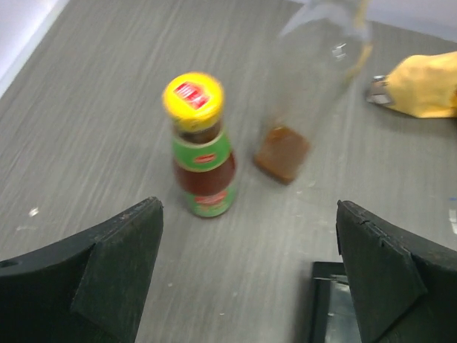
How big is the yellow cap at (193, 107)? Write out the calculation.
True span ~ 3.4 cm
Edges: (193, 72), (193, 131)
Apparent span = 131 - 72 = 59 px
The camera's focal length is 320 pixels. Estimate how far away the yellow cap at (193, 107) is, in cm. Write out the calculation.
Depth = focal length * true span / apparent span = 320 * 3.4 / 59 = 18.4 cm
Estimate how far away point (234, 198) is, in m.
0.35
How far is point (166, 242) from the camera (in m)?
0.33
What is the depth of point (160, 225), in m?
0.15
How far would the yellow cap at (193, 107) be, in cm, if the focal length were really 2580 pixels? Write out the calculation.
Depth = focal length * true span / apparent span = 2580 * 3.4 / 59 = 148.7 cm
